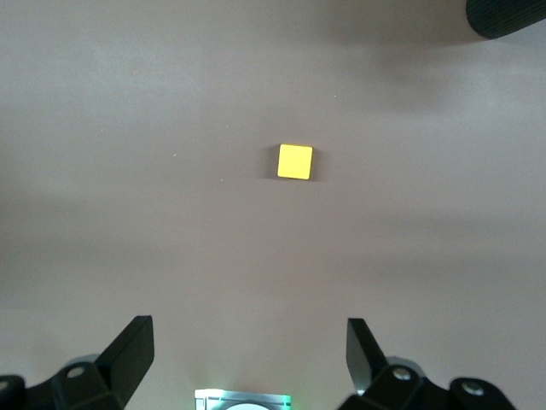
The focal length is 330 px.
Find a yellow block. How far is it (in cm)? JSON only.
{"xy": [294, 157], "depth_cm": 50.7}
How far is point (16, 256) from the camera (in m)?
0.62
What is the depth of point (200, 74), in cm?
53.3
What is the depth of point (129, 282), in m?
0.62
